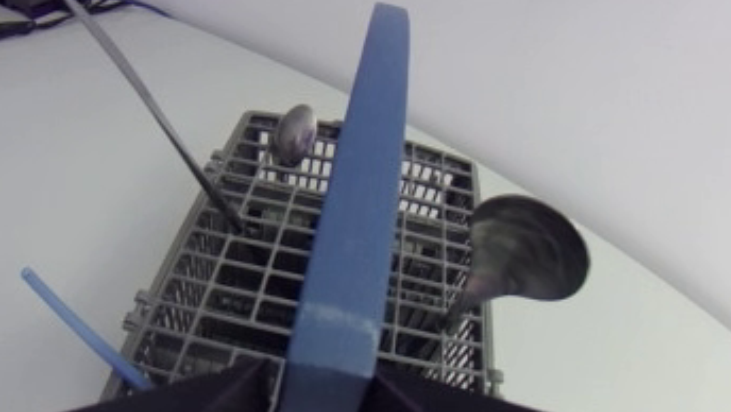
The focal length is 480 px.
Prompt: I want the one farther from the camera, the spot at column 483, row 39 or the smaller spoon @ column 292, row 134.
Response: the spot at column 483, row 39

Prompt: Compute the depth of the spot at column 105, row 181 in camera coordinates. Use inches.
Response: 15.3 in

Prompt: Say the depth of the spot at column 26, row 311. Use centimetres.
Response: 27.8 cm

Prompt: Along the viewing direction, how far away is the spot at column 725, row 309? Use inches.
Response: 17.1 in

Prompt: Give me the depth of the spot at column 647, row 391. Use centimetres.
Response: 33.9 cm

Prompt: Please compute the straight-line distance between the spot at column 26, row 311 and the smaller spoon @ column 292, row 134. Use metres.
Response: 0.232 m

